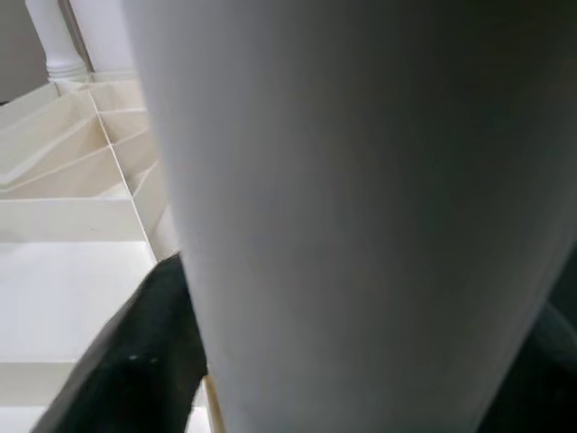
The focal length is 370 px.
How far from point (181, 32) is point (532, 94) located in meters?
0.044

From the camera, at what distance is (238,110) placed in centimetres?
4.8

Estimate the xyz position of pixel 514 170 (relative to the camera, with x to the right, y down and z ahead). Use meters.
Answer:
(0.029, -0.005, 0.047)

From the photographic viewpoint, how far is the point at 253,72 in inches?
1.78

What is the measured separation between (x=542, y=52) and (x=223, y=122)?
0.125ft

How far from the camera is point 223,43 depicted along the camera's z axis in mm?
45

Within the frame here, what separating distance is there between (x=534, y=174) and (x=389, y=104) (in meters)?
0.022

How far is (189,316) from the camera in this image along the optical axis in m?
0.064

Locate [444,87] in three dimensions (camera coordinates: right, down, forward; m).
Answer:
(0.018, -0.014, 0.041)

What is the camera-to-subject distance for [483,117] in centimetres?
4.3

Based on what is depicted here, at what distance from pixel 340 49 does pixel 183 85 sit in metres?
0.024

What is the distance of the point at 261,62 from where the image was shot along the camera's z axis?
1.74 inches

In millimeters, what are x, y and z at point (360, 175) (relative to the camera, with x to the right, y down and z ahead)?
(9, -5, 48)

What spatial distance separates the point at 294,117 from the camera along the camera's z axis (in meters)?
0.046

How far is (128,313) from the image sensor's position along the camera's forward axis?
0.061 m

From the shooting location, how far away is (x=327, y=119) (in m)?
0.045
